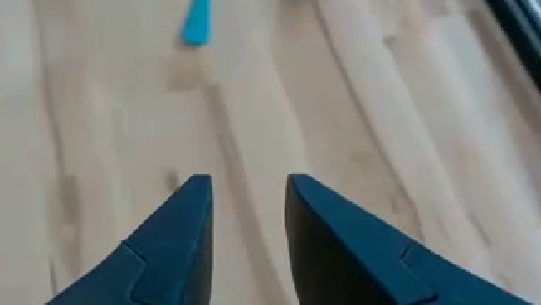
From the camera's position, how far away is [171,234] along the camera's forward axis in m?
0.08

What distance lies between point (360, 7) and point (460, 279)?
390 millimetres

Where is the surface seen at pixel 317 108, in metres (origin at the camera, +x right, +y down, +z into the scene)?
(0.033, -0.032, 0.391)

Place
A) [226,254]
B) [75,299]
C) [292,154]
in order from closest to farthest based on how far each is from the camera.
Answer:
[75,299]
[226,254]
[292,154]

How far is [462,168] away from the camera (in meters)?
0.39

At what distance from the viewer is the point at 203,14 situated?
41.2cm

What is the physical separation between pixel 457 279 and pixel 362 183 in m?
0.30

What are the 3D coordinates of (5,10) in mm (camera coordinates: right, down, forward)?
(-207, -110, 394)

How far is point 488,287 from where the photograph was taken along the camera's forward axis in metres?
0.07

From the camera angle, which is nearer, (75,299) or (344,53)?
(75,299)

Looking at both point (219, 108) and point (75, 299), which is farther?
point (219, 108)

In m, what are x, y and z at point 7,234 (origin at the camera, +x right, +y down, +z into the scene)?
(-0.165, 0.052, 0.326)

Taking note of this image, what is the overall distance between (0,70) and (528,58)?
1.294 feet

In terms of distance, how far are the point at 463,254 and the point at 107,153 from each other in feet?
0.79

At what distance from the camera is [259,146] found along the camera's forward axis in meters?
0.37

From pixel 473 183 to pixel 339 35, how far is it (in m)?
0.14

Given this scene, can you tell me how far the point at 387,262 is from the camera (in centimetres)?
7.3

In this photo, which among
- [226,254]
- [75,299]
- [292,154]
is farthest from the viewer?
[292,154]

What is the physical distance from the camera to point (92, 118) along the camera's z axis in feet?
1.20

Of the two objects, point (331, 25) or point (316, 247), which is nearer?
point (316, 247)

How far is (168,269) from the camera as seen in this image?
0.221ft

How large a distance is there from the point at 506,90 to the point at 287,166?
0.585ft

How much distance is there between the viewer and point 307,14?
42.6cm
